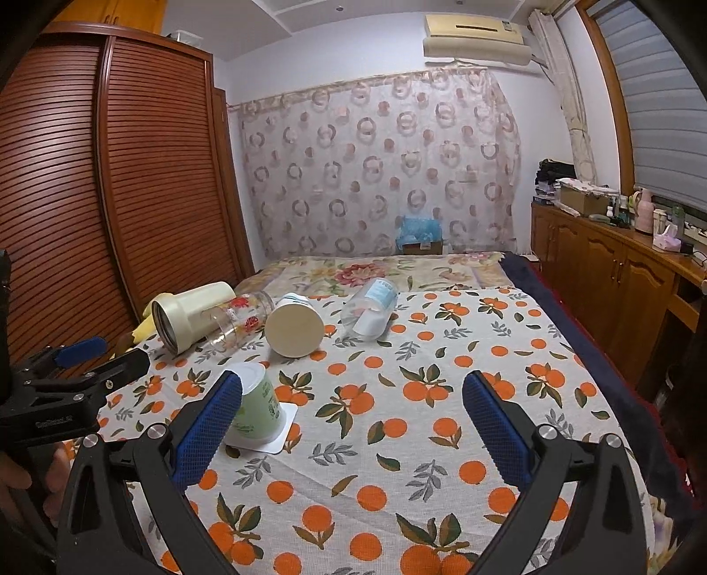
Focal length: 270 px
<question>What displacement of the pale green lime-printed cup at column 259, row 420, in camera-frame left/right, up/down and forward/back, would make it coincide with the cloth at column 354, row 494?</question>
<answer>0.079 meters right, then 0.040 meters down, then 0.042 meters back.</answer>
<question>Is the white paper cup at column 295, row 326 narrow enough to be grasped by fingers that can open only to 0.034 meters?</question>
<answer>Nope.</answer>
<question>Versus the cloth at column 354, row 494, is the white paper cup at column 295, row 326 closer or farther in camera depth?</question>
<answer>Farther.</answer>
